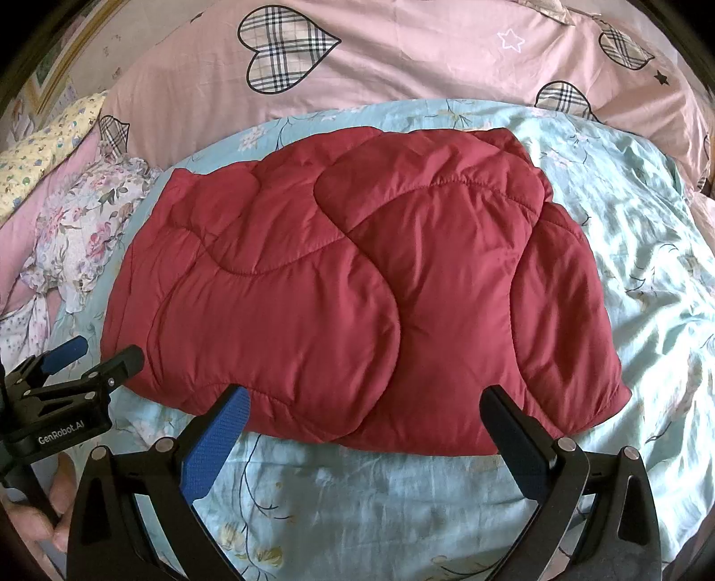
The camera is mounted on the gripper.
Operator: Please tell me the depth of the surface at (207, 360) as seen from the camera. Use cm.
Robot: 15.6 cm or so.
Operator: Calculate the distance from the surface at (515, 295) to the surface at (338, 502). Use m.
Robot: About 0.182 m, straight-line.
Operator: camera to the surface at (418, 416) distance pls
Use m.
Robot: It's 0.127 m away.
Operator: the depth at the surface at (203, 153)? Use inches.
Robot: About 19.2 in.
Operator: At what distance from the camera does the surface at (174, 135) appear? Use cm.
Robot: That's 45.4 cm.
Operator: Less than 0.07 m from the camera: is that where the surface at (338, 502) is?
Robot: No
